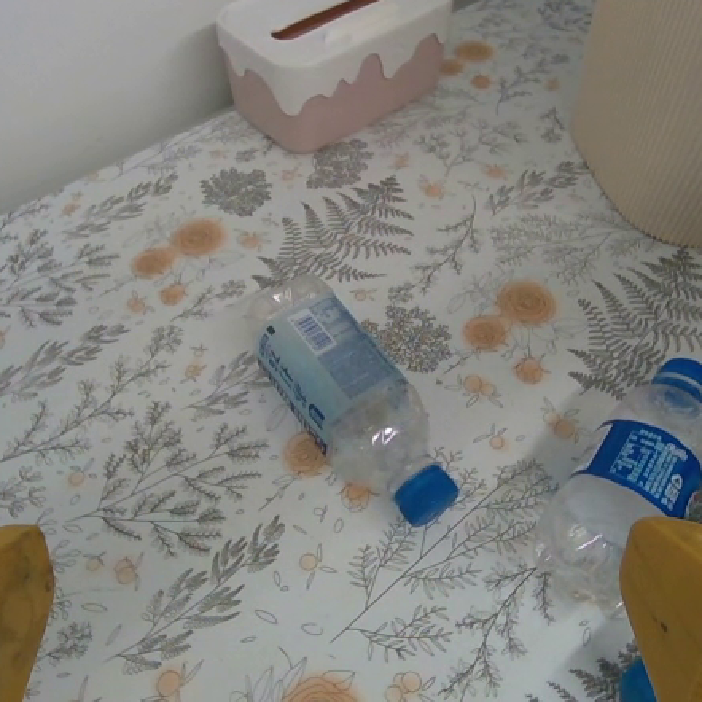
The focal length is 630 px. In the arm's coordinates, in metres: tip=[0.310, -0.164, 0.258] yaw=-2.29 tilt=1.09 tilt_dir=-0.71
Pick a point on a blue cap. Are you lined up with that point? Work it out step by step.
Blue cap: at (430, 491)
Going straight down, the gripper lands: below the image
Gap right in the image ≈ 0.042 m
Gap up in the image ≈ 0.098 m
Image right, in the arm's axes = (cos(yaw), sin(yaw)) = (cos(-2.29), sin(-2.29)) = (-0.659, -0.752)
Image up, in the arm's axes = (-sin(yaw), cos(yaw)) = (0.752, -0.659)
Move = gap right × image right + gap up × image up = 0.042 × (-0.659, -0.752) + 0.098 × (0.752, -0.659) = (0.046, -0.096) m
Goal = tip + move = (0.310, -0.164) + (0.046, -0.096) = (0.356, -0.260) m
Length of the move = √(0.046² + (-0.096)²) = 0.106 m
Lined up (within 0.02 m)? 0.106 ≥ 0.02, so no
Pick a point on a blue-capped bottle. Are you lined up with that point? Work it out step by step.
Blue-capped bottle: at (355, 403)
Going straight down, the gripper lands: below the image
Gap right in the image ≈ 0.005 m
Gap up in the image ≈ 0.141 m
Image right, in the arm's axes = (cos(yaw), sin(yaw)) = (cos(-2.29), sin(-2.29)) = (-0.659, -0.752)
Image up, in the arm's axes = (-sin(yaw), cos(yaw)) = (0.752, -0.659)
Move = gap right × image right + gap up × image up = 0.005 × (-0.659, -0.752) + 0.141 × (0.752, -0.659) = (0.103, -0.097) m
Goal = tip + move = (0.310, -0.164) + (0.103, -0.097) = (0.413, -0.261) m
Length of the move = √(0.103² + (-0.097)²) = 0.141 m
Lined up (within 0.02 m)? 0.141 ≥ 0.02, so no
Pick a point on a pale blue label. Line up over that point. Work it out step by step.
Pale blue label: at (320, 358)
Going straight down, the gripper lands: below the image
Gap right in the image ≈ -0.014 m
Gap up in the image ≈ 0.170 m
Image right, in the arm's axes = (cos(yaw), sin(yaw)) = (cos(-2.29), sin(-2.29)) = (-0.659, -0.752)
Image up, in the arm's axes = (-sin(yaw), cos(yaw)) = (0.752, -0.659)
Move = gap right × image right + gap up × image up = -0.014 × (-0.659, -0.752) + 0.170 × (0.752, -0.659) = (0.137, -0.102) m
Goal = tip + move = (0.310, -0.164) + (0.137, -0.102) = (0.447, -0.266) m
Length of the move = √(0.137² + (-0.102)²) = 0.171 m
Already lined up (within 0.02 m)? 0.171 ≥ 0.02, so no
